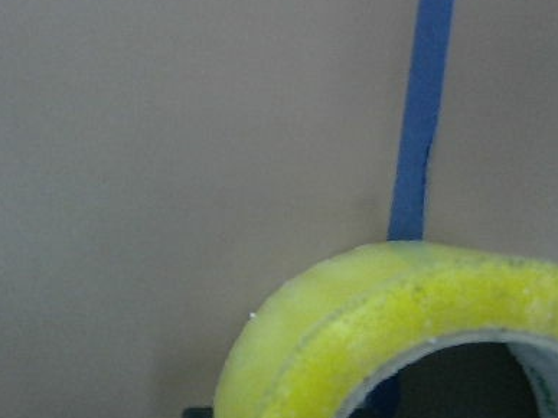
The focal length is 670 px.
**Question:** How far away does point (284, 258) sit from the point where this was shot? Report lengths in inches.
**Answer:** Its depth is about 7.3 inches.

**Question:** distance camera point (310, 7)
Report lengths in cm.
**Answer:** Looks like 18.6 centimetres.

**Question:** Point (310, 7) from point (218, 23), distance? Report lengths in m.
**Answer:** That's roughly 0.026 metres.

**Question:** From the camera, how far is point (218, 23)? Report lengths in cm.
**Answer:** It's 18.2 centimetres away.

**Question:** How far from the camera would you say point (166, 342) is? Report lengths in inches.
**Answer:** Somewhere near 7.1 inches.

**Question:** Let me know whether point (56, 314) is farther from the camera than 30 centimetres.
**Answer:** no

